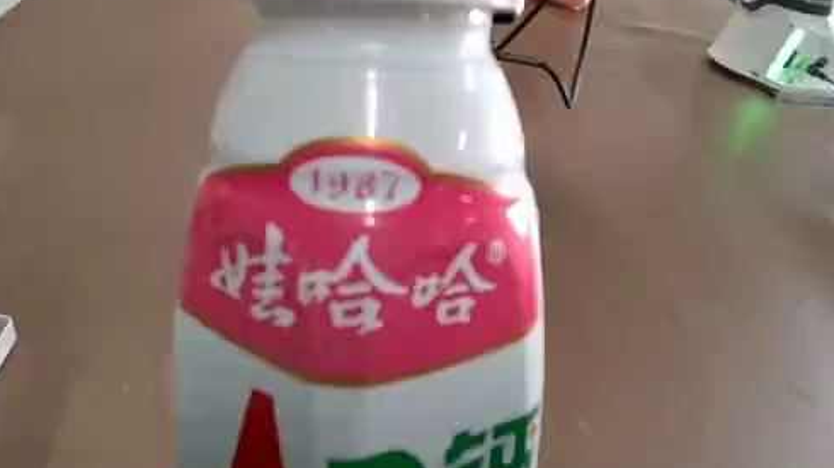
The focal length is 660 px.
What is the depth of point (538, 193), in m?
0.597
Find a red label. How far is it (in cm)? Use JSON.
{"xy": [358, 268], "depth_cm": 7.7}
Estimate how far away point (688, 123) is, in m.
0.804
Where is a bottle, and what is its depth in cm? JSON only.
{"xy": [358, 324], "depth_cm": 7.8}
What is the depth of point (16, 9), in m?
0.705
